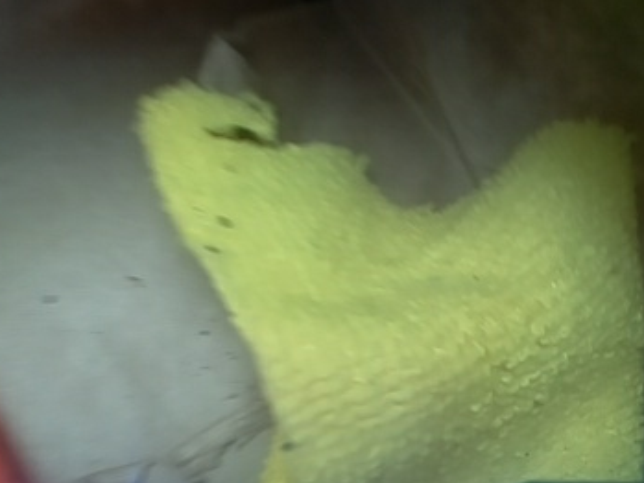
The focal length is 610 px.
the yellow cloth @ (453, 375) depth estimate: 0.078 metres
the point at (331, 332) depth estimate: 0.077 metres
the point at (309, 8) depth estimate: 0.142 metres
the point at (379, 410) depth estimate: 0.075 metres
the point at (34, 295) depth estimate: 0.111 metres
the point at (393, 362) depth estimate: 0.076 metres
